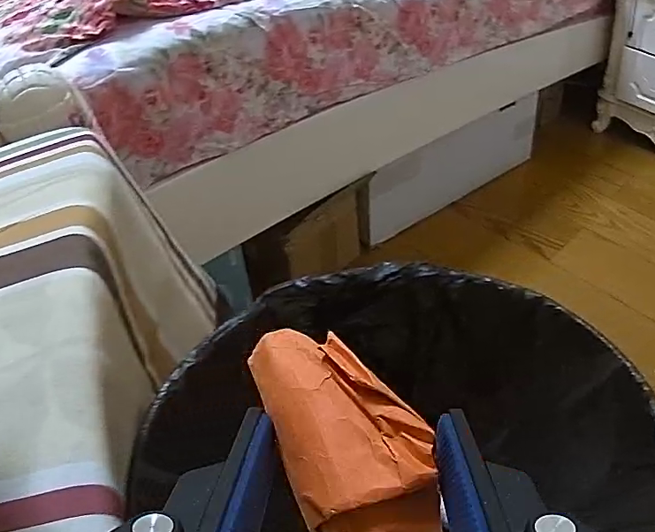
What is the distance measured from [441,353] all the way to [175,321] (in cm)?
19.7

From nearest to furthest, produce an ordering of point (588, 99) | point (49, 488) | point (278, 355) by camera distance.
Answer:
point (278, 355) → point (49, 488) → point (588, 99)

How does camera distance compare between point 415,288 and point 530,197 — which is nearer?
point 415,288

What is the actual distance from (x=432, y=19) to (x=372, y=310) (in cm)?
77.7

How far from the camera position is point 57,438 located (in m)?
0.175

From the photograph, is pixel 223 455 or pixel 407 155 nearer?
pixel 223 455

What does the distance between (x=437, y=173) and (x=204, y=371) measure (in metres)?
1.043

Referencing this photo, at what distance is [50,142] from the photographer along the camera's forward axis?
37.1cm

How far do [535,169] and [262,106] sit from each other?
96.6 centimetres

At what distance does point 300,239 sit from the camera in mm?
1024

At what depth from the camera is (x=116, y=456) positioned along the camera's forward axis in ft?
0.632

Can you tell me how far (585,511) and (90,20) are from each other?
74.8 cm

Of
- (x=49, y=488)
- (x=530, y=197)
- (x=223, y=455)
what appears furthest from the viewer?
(x=530, y=197)

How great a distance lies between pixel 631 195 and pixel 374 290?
132.1cm

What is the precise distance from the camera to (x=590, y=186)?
54.50 inches

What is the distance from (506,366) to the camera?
324 mm

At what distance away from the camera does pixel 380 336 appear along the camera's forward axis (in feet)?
1.135

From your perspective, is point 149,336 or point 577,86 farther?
point 577,86

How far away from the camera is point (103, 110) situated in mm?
615

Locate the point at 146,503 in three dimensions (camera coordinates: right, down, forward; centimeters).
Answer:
(-8.6, 10.9, 22.7)

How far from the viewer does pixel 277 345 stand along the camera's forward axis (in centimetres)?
12.7

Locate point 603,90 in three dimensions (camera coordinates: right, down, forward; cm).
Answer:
(88.2, -58.0, 154.0)

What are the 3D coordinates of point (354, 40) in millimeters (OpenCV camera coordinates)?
(41, -368, 834)
